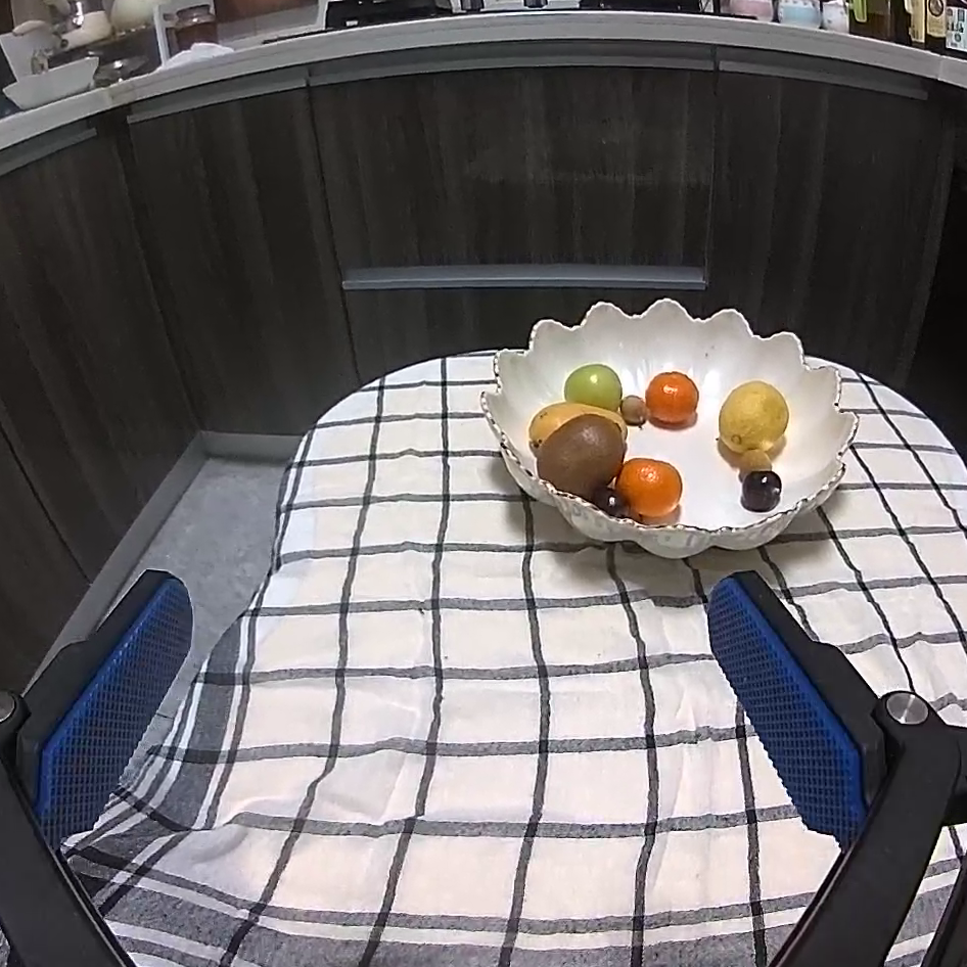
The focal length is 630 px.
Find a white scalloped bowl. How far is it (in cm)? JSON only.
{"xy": [721, 351], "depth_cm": 53.7}
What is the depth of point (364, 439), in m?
0.547
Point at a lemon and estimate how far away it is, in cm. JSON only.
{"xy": [754, 415], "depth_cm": 43.4}
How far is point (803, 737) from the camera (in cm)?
6.9
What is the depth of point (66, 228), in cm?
83.9
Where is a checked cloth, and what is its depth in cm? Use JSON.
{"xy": [465, 775], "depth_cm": 28.5}
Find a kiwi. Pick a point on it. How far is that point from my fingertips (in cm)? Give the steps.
Where the fingertips would meet: pixel (448, 560), depth ≈ 13.1 cm
Kiwi: pixel (585, 452), depth ≈ 40.6 cm
Ahead = object depth - fingertip depth = 40.6 - 13.1 = 27.5 cm
Right of the fingertips ≈ 8.9 cm
Down from the fingertips ≈ 0.2 cm
Total distance = √(ahead² + right² + down²) = √(27.5² + 8.9² + 0.2²) = 28.9 cm
